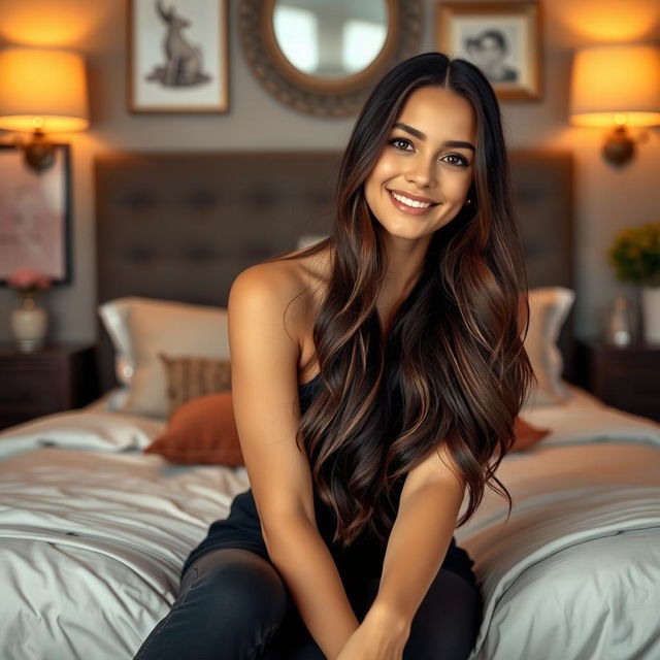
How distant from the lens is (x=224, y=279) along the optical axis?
3920mm

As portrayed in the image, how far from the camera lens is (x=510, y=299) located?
1819mm

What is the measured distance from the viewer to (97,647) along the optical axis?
5.47 feet

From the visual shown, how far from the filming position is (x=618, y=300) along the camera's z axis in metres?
3.87

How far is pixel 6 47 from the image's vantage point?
3980mm

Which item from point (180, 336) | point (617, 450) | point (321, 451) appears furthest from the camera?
point (180, 336)

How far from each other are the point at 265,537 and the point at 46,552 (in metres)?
0.44

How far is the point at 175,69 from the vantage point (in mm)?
3951

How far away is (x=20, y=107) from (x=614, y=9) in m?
2.38

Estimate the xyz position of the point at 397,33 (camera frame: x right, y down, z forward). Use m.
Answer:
(0.27, -1.19, 3.91)

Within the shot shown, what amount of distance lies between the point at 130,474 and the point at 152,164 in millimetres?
1749

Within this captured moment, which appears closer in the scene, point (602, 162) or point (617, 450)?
point (617, 450)

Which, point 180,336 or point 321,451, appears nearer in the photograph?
point 321,451

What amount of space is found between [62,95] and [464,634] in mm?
2860

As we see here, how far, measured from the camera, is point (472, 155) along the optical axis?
172 cm

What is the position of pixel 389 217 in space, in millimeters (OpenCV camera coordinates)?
(104, -199, 1717)

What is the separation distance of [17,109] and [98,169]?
389 millimetres

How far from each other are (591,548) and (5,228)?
3043mm

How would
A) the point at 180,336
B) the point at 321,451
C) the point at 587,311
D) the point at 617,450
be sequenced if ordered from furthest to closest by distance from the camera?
the point at 587,311 > the point at 180,336 > the point at 617,450 > the point at 321,451

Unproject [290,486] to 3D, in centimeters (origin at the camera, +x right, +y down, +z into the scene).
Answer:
(-7, 26, 162)

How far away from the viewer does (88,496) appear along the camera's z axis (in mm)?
2238

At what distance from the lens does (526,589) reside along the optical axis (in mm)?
1623

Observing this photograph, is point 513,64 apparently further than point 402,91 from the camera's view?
Yes
